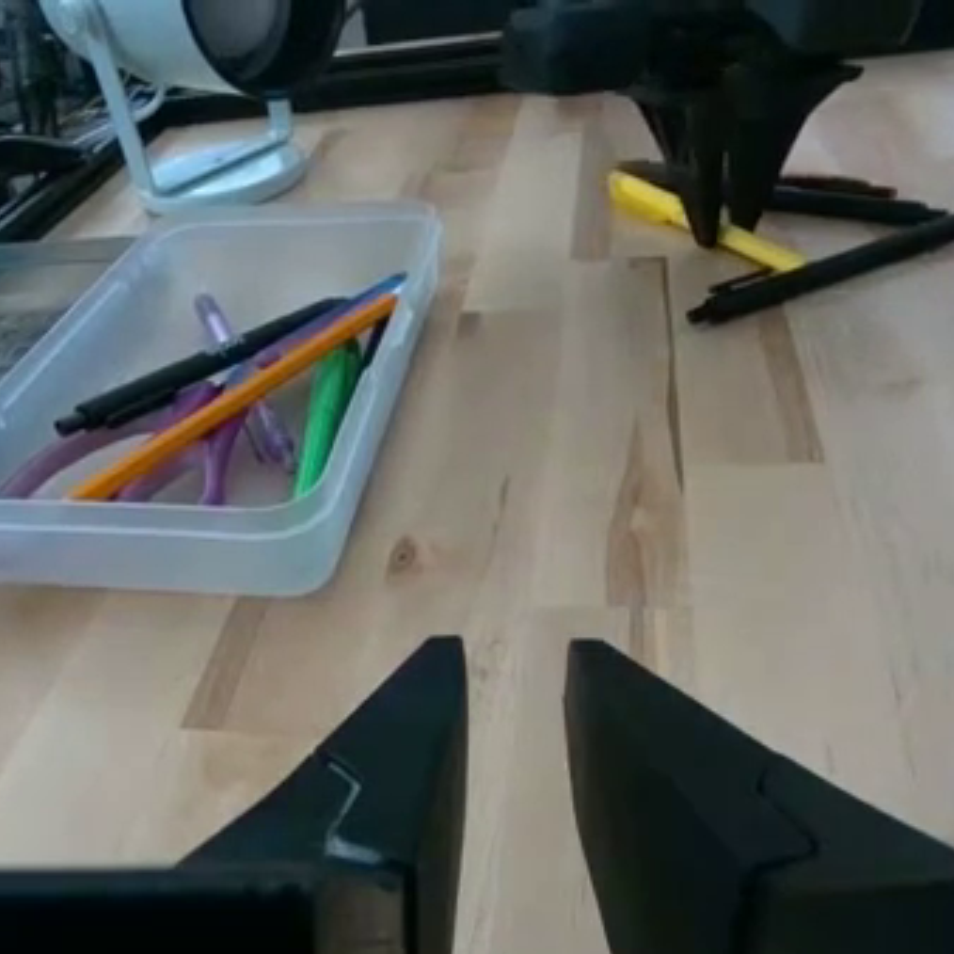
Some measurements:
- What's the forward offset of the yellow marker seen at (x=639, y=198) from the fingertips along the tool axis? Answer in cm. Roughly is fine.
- 37 cm forward.
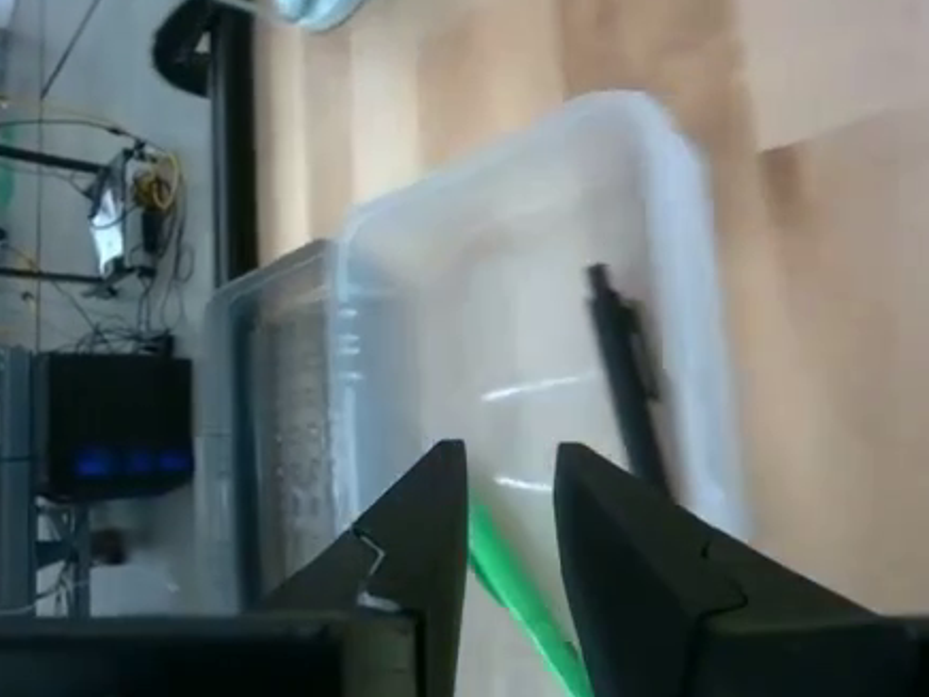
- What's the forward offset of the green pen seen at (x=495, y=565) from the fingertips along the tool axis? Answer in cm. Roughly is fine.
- 9 cm forward.
